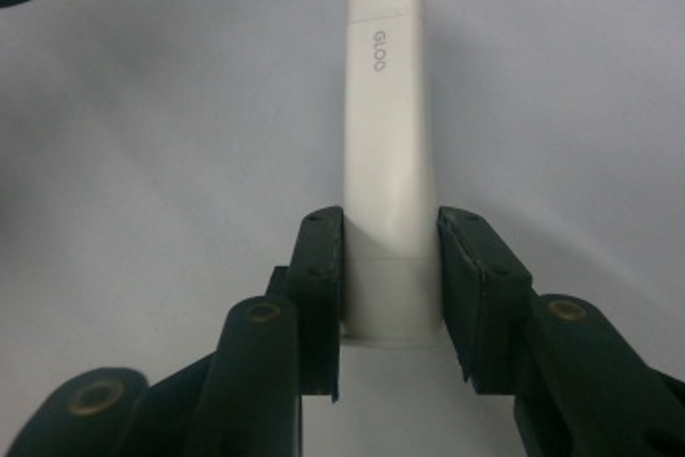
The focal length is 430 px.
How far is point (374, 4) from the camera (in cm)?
9.3
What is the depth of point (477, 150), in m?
0.12
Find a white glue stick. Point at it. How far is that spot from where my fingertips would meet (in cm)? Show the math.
Where the fingertips would meet: at (386, 243), depth ≈ 11.2 cm
White glue stick: at (386, 169), depth ≈ 8.8 cm
Ahead = object depth - fingertip depth = 8.8 - 11.2 = -2.4 cm
Right of the fingertips ≈ -0.2 cm
Down from the fingertips ≈ -1.6 cm
Distance = √(ahead² + right² + down²) = √((-2.4)² + (-0.2)² + (-1.6)²) = 2.9 cm
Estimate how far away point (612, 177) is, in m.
0.11
